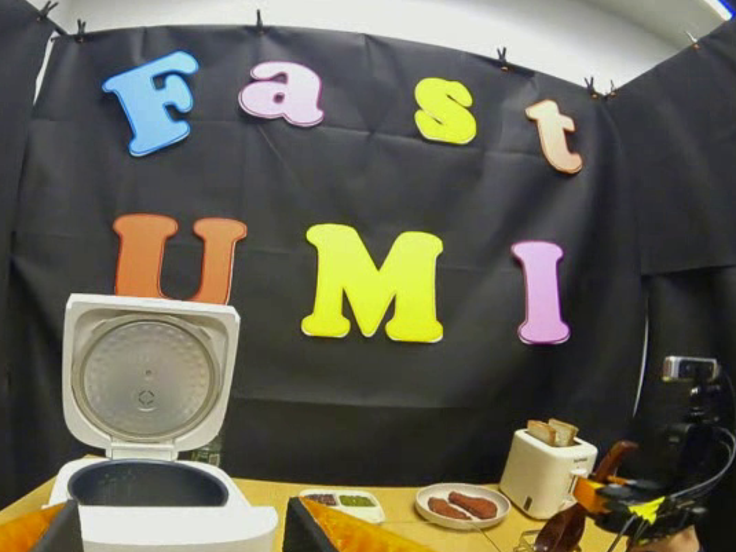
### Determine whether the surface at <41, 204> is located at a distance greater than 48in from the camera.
no

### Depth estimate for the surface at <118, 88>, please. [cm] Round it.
The surface at <118, 88> sits about 94cm away.

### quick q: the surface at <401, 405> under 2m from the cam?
yes

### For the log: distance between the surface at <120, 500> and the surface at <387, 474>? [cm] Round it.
Roughly 67cm in a straight line.

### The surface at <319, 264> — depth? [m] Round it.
Roughly 1.00m from the viewpoint.

